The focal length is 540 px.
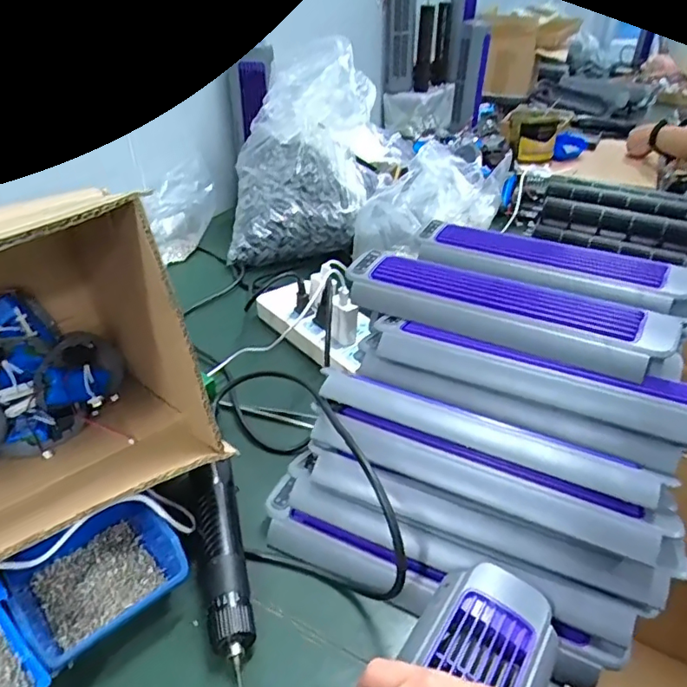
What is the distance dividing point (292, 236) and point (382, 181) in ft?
0.927

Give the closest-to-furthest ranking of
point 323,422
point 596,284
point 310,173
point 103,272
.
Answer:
point 323,422 → point 596,284 → point 103,272 → point 310,173

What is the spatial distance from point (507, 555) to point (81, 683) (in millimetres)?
321

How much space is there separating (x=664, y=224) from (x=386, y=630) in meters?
0.653

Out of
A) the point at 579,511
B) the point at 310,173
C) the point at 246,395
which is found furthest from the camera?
the point at 310,173

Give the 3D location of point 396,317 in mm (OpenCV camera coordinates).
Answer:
(52, -26, 520)

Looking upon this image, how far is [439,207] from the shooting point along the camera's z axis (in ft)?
2.948

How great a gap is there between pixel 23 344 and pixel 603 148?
136.9cm

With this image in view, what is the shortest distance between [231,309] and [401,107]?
1033 mm

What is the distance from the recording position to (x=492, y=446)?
433mm

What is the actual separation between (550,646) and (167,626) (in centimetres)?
27.5

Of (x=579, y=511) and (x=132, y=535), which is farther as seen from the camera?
(x=132, y=535)

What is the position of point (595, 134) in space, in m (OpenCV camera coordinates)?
(0.651, -0.539, 1.390)

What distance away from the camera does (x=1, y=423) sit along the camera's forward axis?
1.738 feet

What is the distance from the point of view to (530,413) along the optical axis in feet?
1.497

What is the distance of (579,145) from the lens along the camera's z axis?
129.0 centimetres

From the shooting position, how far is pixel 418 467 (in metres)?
0.438

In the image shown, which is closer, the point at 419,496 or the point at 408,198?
the point at 419,496

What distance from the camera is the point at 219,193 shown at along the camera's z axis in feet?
3.448

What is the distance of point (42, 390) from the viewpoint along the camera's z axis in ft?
1.714

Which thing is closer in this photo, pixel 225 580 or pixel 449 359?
pixel 225 580

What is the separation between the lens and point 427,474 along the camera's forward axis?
0.435m

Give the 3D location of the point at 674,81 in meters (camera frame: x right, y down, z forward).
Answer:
(1.061, -0.839, 1.724)
